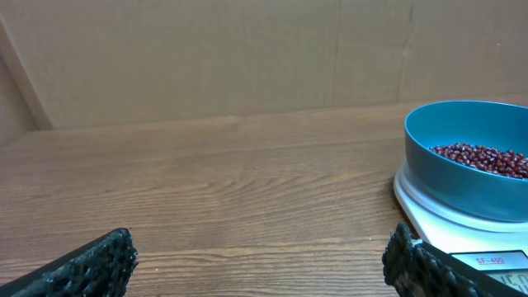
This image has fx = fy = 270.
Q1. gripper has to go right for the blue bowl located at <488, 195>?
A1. yes

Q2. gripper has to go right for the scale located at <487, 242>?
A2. yes

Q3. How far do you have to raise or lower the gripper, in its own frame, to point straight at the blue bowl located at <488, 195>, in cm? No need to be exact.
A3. 6 cm down

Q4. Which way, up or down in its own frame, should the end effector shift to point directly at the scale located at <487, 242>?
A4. down

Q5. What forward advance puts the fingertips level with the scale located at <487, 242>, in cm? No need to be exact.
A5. 12 cm

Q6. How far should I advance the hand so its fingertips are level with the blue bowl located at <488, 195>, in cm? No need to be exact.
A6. 12 cm

